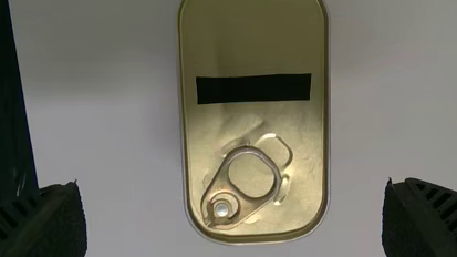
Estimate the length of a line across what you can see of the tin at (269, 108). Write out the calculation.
Actual span ≈ 5.6 cm
Endpoints: (180, 109), (327, 108)
Span in the image = √((327 - 180)² + (109 - 108)²) = 147 px
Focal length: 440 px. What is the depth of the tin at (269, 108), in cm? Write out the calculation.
Distance = focal length · actual span / span in the image = 440 · 5.6 / 147 = 16.8 cm
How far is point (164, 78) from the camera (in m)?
0.20
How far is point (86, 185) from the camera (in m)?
0.21
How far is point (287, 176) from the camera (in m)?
0.17
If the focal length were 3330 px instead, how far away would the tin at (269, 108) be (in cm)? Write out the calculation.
Distance = focal length · actual span / span in the image = 3330 · 5.6 / 147 = 126.9 cm
